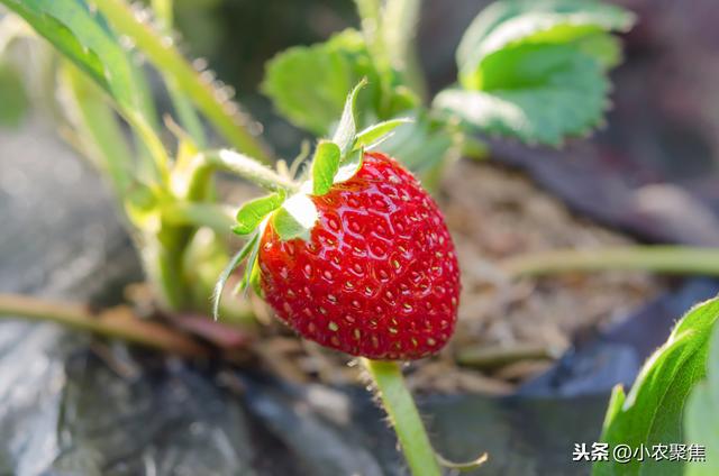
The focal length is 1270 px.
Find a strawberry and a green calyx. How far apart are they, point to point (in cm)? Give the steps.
Strawberry: at (352, 249), depth ≈ 20.6 cm
Green calyx: at (301, 204), depth ≈ 20.1 cm
Offset across the image ≈ 1.1 cm
Depth offset = 20.6 - 20.1 = 0.5 cm
Straight-line distance = √(offset across the image² + depth offset²) = √(1.1² + 0.5²) = 1.2 cm
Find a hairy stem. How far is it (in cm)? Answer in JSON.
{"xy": [244, 170], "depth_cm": 21.7}
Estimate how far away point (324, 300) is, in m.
0.21
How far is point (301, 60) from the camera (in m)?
0.27
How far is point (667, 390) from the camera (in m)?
0.20
